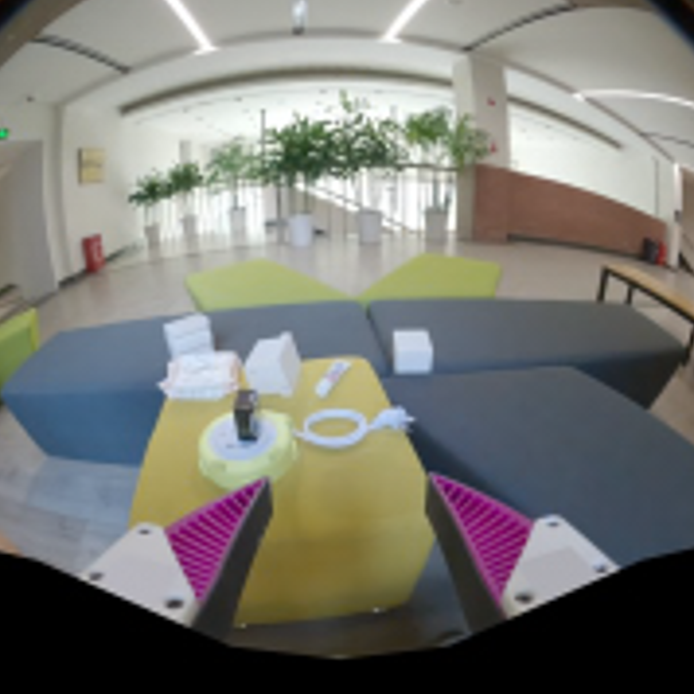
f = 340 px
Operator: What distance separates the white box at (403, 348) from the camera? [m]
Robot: around 0.734 m
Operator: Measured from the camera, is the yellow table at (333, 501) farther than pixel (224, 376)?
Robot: no
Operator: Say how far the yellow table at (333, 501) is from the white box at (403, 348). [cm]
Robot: around 41.1 cm
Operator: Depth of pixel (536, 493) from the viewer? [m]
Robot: around 0.424 m
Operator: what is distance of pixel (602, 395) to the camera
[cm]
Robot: around 61.9 cm
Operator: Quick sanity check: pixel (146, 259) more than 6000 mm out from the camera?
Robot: no
